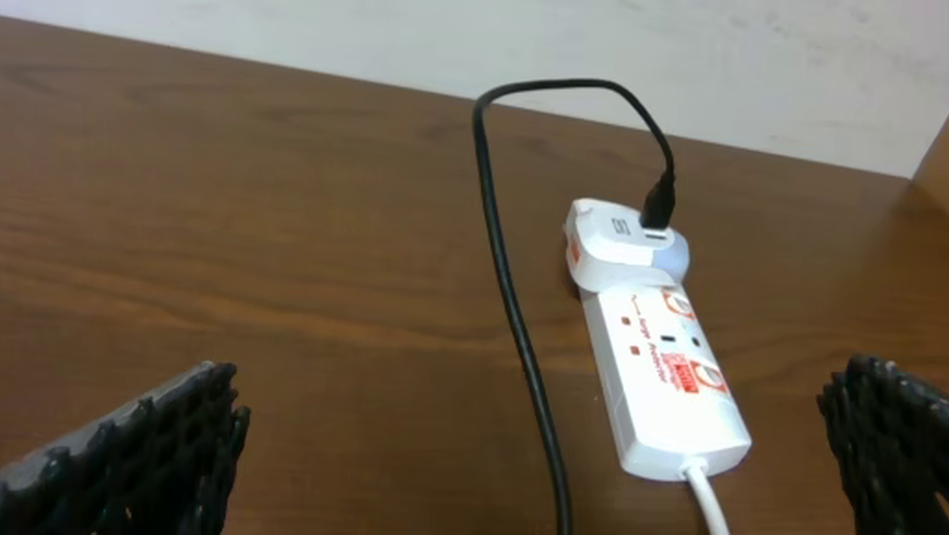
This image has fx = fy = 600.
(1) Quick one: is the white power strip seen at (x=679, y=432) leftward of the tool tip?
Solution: no
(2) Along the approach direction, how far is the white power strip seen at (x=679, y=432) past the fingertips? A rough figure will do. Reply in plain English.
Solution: The forward distance from the fingertips along the approach axis to the white power strip seen at (x=679, y=432) is 6 in.
